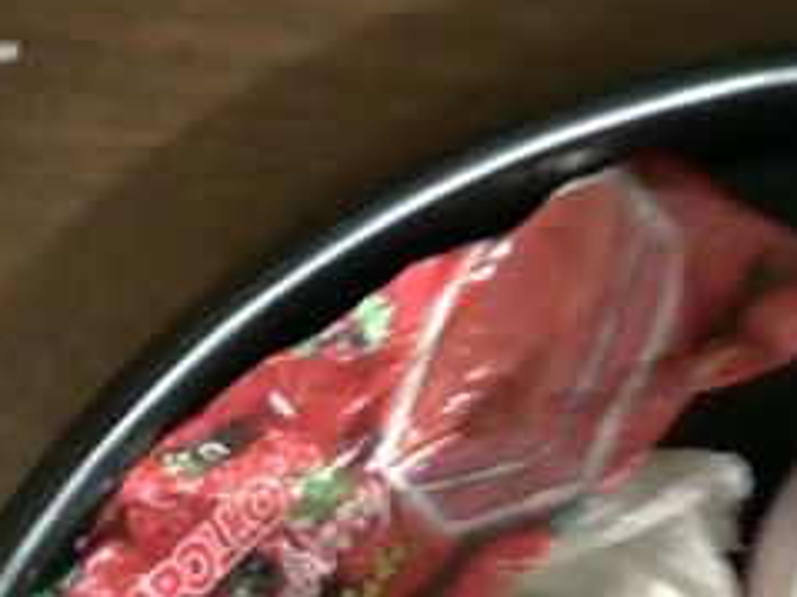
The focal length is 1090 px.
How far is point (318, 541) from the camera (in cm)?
17.6
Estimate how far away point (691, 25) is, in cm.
18.9
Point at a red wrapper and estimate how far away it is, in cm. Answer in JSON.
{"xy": [311, 545], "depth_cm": 17.6}
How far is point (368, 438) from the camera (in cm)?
17.4
